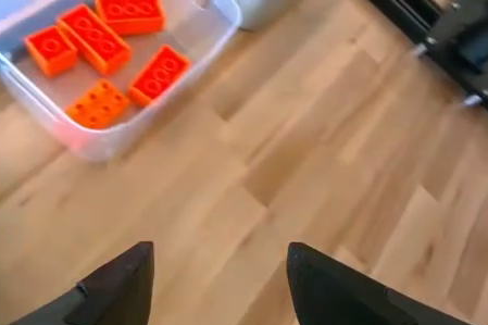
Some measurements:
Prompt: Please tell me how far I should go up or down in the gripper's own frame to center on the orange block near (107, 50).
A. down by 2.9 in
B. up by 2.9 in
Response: B. up by 2.9 in

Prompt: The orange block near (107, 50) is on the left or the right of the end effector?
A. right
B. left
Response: B. left

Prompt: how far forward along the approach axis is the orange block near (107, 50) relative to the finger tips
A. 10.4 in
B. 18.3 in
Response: A. 10.4 in

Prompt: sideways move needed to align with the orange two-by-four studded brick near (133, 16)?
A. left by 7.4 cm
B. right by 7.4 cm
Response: A. left by 7.4 cm

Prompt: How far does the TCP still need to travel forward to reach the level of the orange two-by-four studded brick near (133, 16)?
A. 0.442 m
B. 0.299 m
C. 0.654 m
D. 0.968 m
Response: B. 0.299 m

